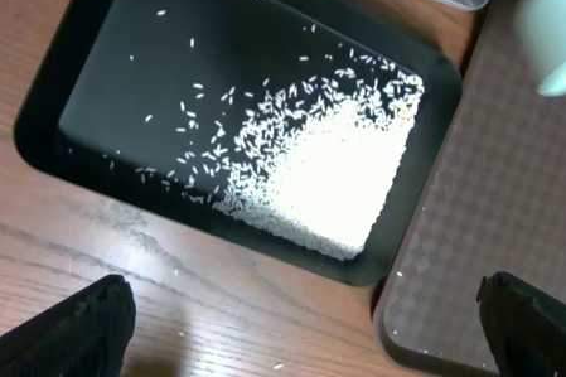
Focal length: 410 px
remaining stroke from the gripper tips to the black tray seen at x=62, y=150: 0.191m
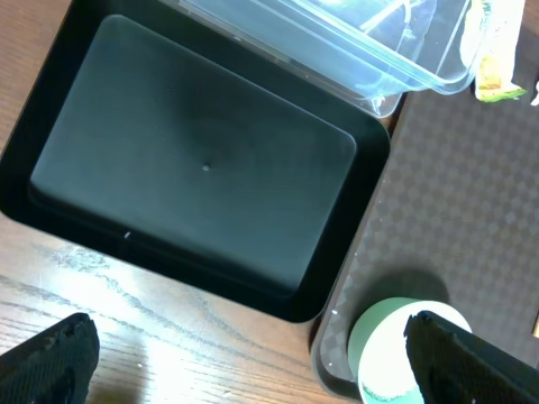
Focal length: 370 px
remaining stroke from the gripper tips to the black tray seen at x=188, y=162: 0.228m
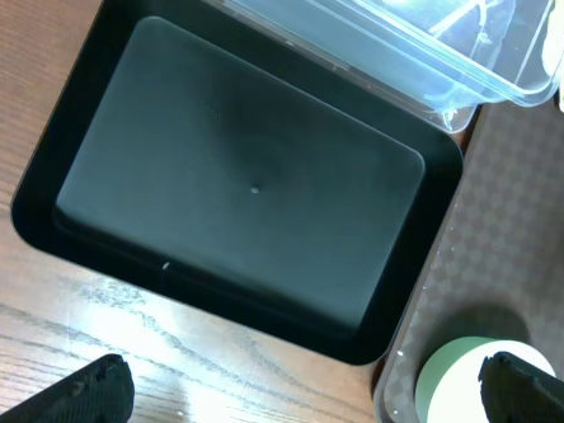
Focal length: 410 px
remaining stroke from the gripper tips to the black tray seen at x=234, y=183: 0.228m
